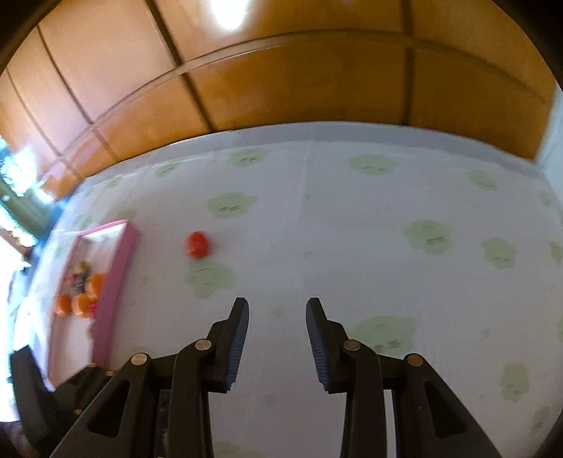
In the real scene, the red fruit at (198, 245) and the pink box at (118, 278) are separated by 5 inches, point to point.
The distance from the camera to the pink box at (118, 278) is 9 inches.
Out of the point at (267, 276) and the point at (160, 236), closest to the camera is the point at (267, 276).
The camera sees the red fruit at (198, 245) at a depth of 9 inches.
The point at (440, 186) sits 8 inches from the camera.
The range offset of the point at (149, 264) beyond the point at (360, 241) is 2 inches.
The distance from the camera to the point at (131, 99) is 13 inches.
